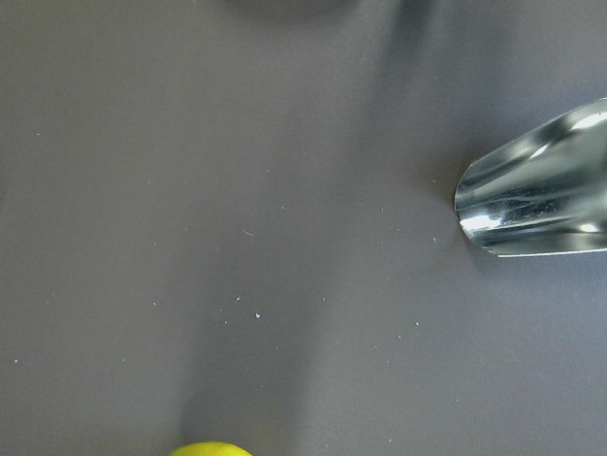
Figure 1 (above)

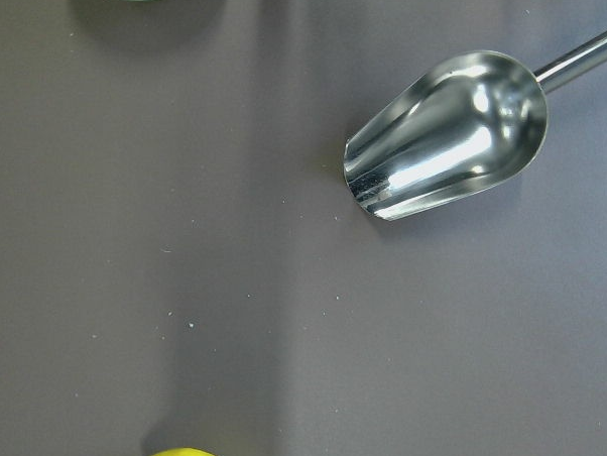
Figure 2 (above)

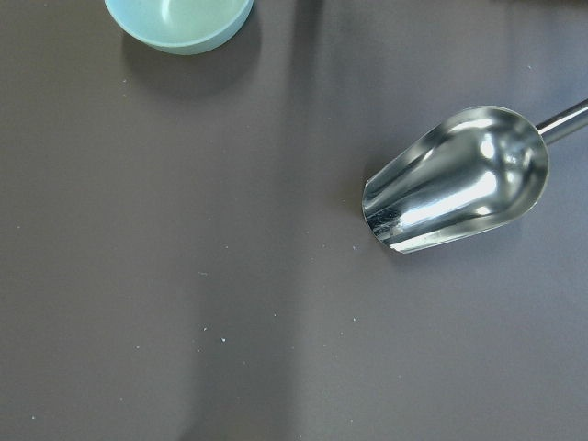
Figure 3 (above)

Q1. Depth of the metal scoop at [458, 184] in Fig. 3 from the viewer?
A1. 356 mm.

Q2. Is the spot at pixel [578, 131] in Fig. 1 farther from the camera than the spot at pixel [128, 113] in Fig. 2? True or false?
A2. False.

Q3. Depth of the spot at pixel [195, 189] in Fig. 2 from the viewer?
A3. 378 mm.

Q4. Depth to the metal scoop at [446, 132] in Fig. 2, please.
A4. 347 mm.

